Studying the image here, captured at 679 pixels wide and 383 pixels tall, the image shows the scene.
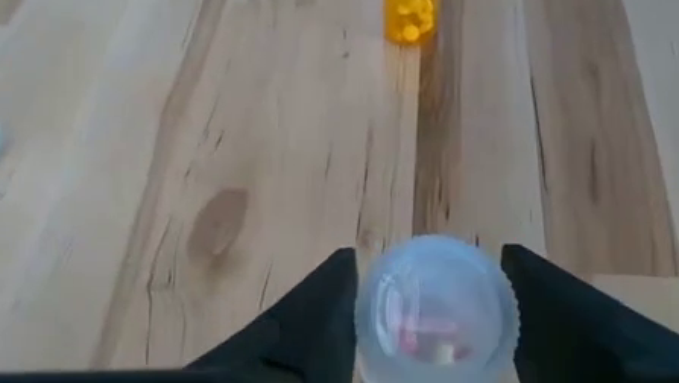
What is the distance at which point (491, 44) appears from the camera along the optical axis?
19.6 cm

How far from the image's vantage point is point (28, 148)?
0.635ft

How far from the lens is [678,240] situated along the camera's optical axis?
0.149 meters

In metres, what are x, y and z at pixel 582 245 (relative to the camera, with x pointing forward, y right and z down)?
(0.152, 0.079, 0.018)

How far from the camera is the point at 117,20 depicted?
0.729 ft

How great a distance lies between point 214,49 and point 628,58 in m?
0.169

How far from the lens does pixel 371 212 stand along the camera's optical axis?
0.546 feet

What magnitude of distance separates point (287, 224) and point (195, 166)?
0.140ft

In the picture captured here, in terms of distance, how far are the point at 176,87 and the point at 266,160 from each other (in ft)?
0.173

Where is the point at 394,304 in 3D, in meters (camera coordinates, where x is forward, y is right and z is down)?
(0.092, 0.010, 0.021)

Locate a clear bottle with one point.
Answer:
[433, 330]

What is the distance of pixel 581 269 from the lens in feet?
0.488

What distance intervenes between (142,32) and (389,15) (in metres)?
0.107

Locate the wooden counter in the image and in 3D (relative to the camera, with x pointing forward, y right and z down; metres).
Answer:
(164, 137), at (0.190, -0.065, -0.020)

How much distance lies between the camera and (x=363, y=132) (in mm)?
182

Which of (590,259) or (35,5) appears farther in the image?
(35,5)

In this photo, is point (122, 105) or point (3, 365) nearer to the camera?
point (3, 365)

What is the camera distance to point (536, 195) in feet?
0.533
